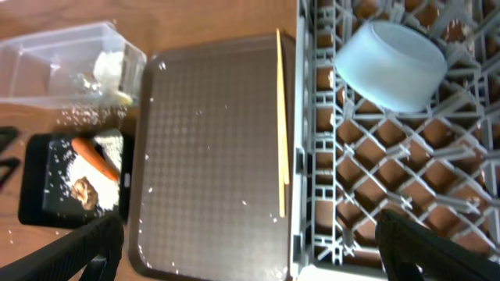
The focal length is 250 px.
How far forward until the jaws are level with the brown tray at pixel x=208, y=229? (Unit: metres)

0.241 metres

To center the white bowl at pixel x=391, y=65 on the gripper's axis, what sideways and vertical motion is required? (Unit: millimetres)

139 millimetres to the right; 34 millimetres up

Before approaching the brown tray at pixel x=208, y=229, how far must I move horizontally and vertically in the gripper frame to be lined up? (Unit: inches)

2.5 inches to the left; 9.2 inches down

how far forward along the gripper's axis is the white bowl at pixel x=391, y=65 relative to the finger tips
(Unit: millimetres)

181 millimetres

